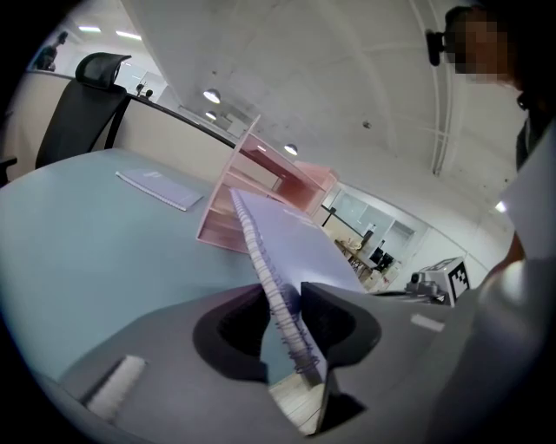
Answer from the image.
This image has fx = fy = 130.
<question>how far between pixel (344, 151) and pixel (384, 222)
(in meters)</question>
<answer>3.00 meters</answer>
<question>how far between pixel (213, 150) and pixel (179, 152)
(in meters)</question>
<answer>0.18 meters</answer>
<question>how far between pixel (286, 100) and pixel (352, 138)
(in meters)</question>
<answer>2.28 meters</answer>
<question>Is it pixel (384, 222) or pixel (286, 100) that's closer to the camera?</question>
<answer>pixel (286, 100)</answer>
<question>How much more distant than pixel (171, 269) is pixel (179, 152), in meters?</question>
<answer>0.36 meters</answer>
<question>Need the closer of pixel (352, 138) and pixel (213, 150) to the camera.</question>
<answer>pixel (213, 150)</answer>
